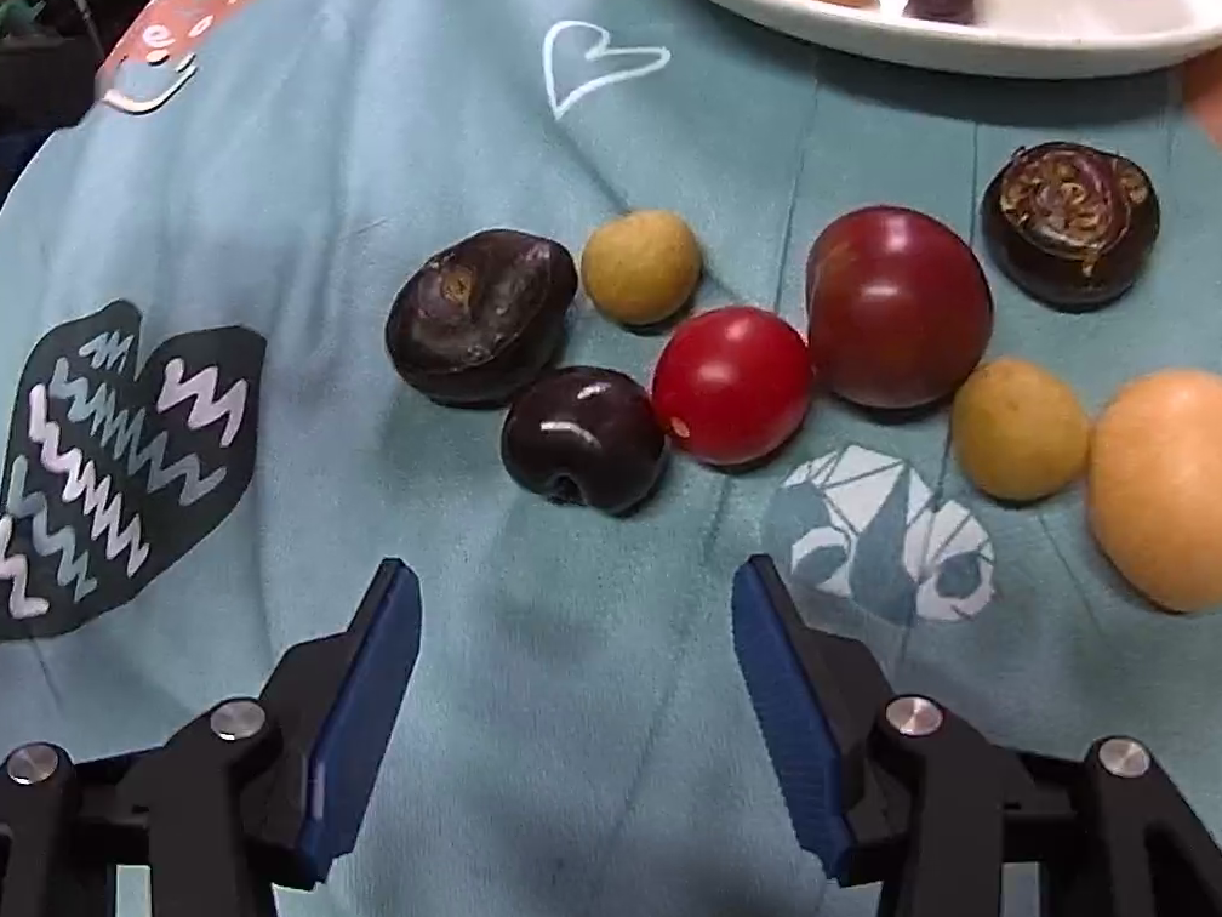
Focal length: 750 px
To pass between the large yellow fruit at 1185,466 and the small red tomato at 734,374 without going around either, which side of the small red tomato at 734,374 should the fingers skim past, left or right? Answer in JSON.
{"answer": "right"}
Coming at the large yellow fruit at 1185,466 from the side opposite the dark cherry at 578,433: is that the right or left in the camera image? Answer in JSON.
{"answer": "right"}
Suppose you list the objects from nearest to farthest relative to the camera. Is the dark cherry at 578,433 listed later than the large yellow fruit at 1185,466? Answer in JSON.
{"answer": "yes"}
